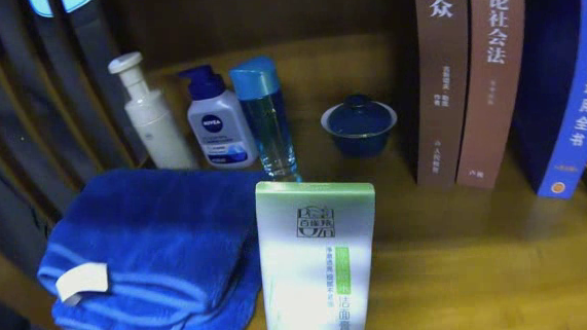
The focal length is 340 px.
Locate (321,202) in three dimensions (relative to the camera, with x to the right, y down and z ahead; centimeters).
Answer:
(0.8, 1.3, 10.2)

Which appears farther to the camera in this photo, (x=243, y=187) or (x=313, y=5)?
(x=313, y=5)

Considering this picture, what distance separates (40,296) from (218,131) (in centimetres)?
25.8

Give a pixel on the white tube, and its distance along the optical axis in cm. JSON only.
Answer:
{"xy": [313, 294], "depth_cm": 10.2}

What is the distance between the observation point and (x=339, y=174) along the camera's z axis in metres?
0.34

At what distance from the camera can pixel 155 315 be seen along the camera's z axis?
19.0 cm

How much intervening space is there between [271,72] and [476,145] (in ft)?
0.62

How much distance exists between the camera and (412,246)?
9.71 inches

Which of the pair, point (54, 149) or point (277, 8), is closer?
point (54, 149)

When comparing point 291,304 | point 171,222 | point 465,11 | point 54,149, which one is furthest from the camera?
point 54,149

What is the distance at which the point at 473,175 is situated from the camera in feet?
0.91

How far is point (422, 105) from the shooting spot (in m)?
0.25

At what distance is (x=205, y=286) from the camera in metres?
0.19

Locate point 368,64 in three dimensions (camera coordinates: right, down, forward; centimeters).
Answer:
(8.6, -14.1, 38.1)

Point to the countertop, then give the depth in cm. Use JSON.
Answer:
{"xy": [506, 283], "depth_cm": 19.7}

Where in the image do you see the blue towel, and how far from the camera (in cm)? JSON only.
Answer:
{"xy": [150, 263], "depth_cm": 20.6}

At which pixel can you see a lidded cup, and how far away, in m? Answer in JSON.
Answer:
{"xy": [358, 126], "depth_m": 0.320}

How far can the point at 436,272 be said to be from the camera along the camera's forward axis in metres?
0.22

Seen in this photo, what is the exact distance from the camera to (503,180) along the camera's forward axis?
0.933 ft

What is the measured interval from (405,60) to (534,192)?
0.732 ft

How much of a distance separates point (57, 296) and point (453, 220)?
365 mm

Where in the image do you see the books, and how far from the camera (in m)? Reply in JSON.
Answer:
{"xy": [506, 57], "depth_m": 0.200}
